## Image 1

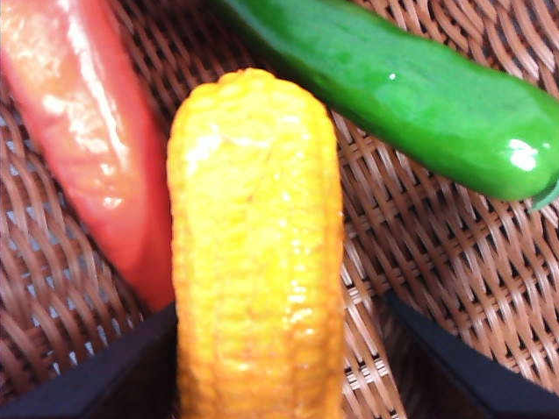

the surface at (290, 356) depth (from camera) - 4 inches
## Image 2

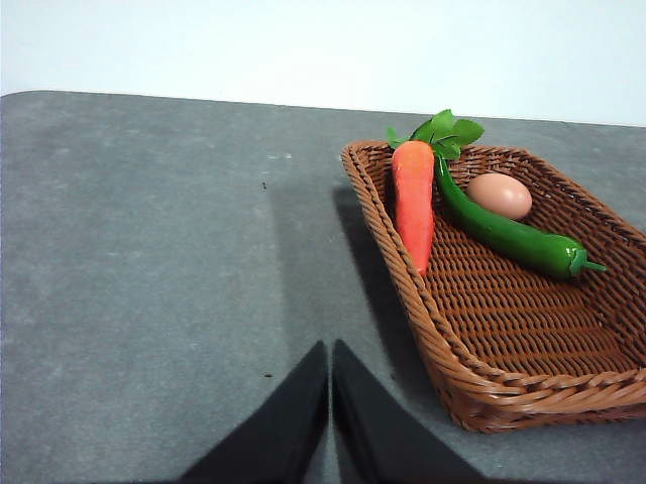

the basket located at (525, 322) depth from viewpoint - 13 inches
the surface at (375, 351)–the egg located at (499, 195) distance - 8 inches
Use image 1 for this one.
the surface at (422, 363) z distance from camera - 4 inches
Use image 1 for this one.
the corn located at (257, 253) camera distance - 4 inches
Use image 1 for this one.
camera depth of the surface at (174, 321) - 4 inches
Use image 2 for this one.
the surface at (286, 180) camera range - 20 inches
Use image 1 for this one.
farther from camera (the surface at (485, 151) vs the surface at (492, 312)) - the surface at (492, 312)
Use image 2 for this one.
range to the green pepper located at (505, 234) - 15 inches
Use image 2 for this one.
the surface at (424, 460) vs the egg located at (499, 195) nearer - the surface at (424, 460)
